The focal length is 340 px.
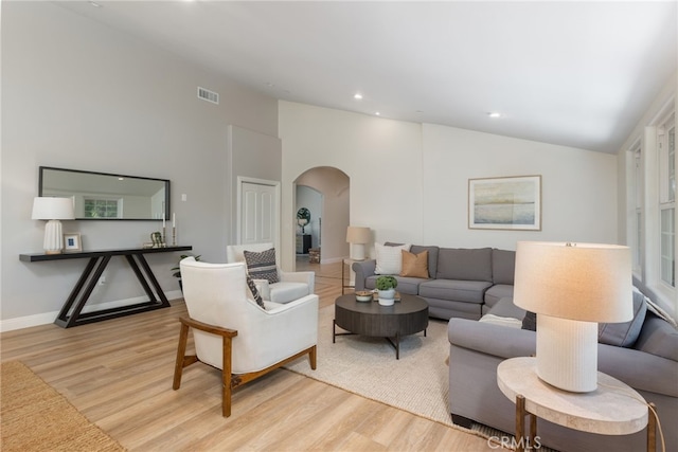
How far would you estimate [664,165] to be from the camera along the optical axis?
8.86 ft

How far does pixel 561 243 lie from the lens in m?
1.39

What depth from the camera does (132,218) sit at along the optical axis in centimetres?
471

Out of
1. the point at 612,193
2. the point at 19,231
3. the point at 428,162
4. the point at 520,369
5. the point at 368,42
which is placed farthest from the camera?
the point at 428,162

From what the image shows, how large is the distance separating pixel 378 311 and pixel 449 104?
2.55m

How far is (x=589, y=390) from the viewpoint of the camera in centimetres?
132

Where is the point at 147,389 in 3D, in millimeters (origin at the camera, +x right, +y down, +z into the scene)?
(-1370, 1169, 2459)

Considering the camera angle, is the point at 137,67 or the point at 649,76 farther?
the point at 137,67

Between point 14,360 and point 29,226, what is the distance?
1.60 metres

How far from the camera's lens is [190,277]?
89.0 inches

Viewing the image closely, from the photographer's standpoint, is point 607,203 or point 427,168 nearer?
point 607,203

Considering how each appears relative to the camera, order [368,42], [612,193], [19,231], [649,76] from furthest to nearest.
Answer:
[612,193], [19,231], [368,42], [649,76]

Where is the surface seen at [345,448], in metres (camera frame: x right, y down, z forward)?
(0.04, 1.19, 1.84)

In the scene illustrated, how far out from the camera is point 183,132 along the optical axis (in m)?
5.33

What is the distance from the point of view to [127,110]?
464 centimetres

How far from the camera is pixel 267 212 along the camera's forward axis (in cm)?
679

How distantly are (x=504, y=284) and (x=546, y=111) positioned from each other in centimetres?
207

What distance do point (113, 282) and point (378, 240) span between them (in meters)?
4.11

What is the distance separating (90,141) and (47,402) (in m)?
3.23

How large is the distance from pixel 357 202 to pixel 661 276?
4.39 meters

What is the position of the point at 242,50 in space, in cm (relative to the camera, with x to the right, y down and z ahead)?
(-122, -221, 431)

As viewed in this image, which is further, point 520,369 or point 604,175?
point 604,175

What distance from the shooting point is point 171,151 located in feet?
16.9
